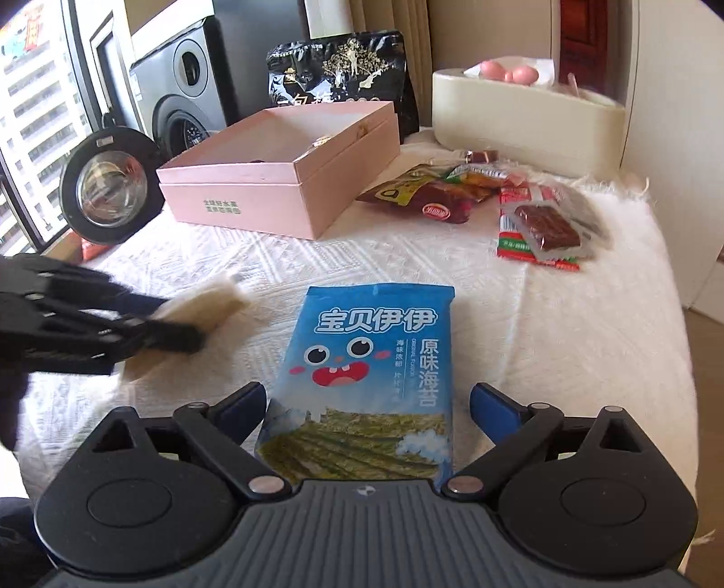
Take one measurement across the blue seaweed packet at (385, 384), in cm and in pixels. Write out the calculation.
Physical span ≈ 7.3 cm
Edges: (275, 383), (451, 385)
Span in pixels = √((451 - 275)² + (385 - 383)²) = 176 px
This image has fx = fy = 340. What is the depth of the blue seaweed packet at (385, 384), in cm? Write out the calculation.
Distance from the camera = focal length × physical span / span in pixels = 340 × 7.3 / 176 = 14.1 cm
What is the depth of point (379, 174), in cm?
34.2
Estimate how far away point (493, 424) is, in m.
0.104
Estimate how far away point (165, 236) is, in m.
0.317
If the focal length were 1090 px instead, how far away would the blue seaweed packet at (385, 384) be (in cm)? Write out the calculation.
Distance from the camera = focal length × physical span / span in pixels = 1090 × 7.3 / 176 = 45.2 cm
